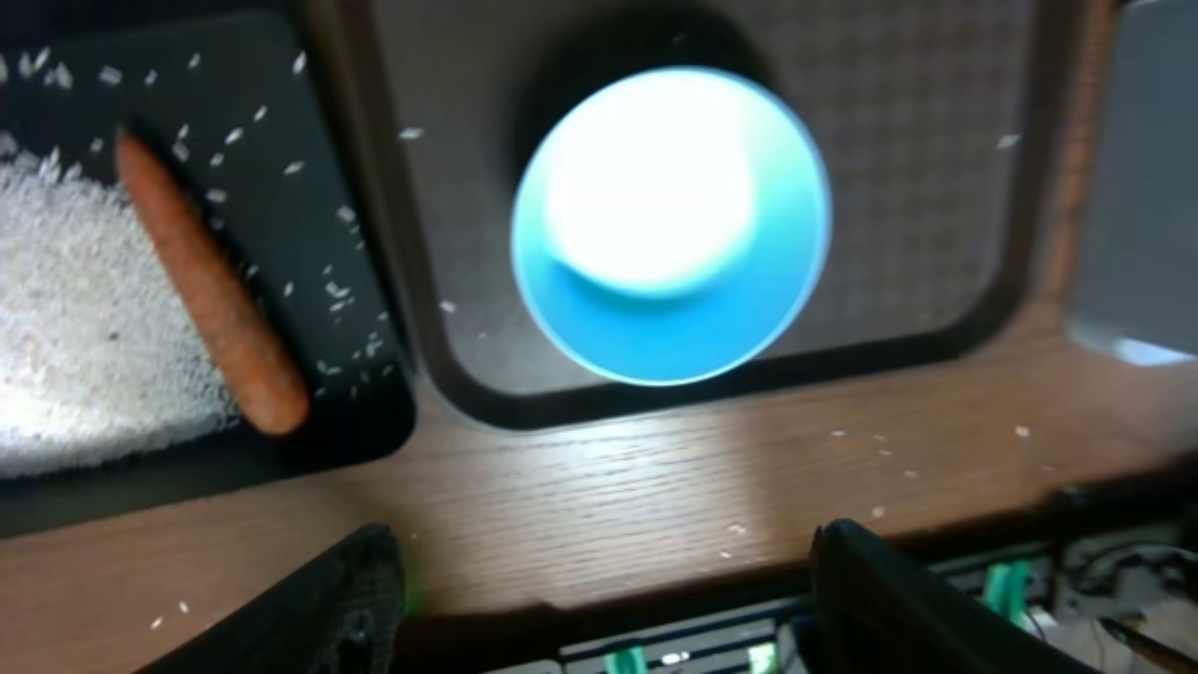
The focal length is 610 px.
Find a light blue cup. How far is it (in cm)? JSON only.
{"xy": [663, 311], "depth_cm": 27.9}
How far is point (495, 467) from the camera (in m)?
0.316
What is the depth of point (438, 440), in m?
0.306
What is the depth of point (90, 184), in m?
0.237
